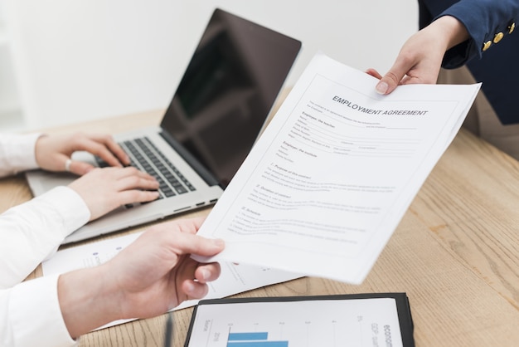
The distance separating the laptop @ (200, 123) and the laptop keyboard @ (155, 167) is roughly 10 cm.
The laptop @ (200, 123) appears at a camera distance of 138 cm.
